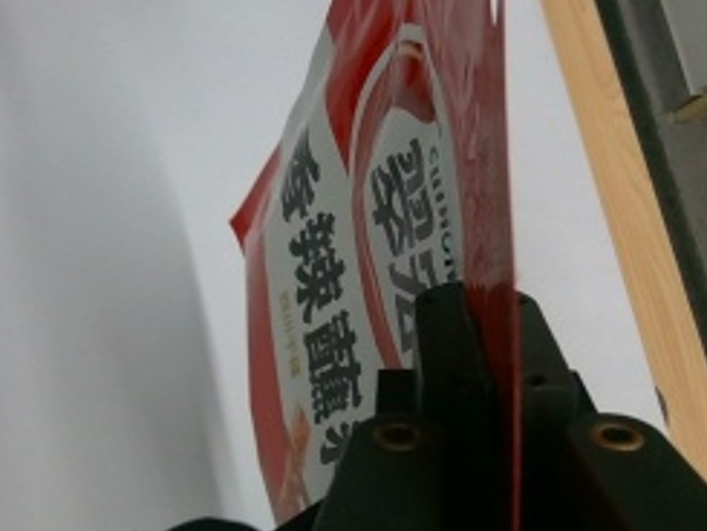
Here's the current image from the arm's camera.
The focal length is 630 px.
Prompt: From the camera, how far is the spot at pixel column 177, row 243? Answer in cm. Leave out the unit.
Response: 32.5

Prompt: Out of the spot at pixel column 402, row 212 and the spot at pixel column 460, row 82, which one is the farther away?
Response: spot at pixel column 402, row 212

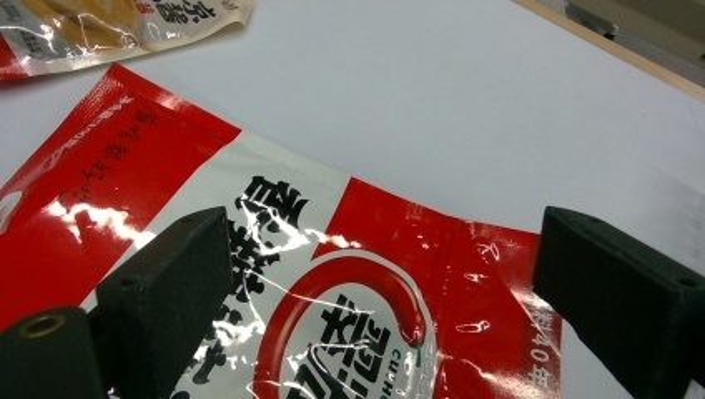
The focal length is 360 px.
Prompt: From the camera, how far is the spot at pixel column 311, row 288? Answer in cm. Leave out the unit.
Response: 13.8

Prompt: Out of the spot at pixel column 458, row 170 and the spot at pixel column 486, row 354, which one is the farther away?
Response: spot at pixel column 458, row 170

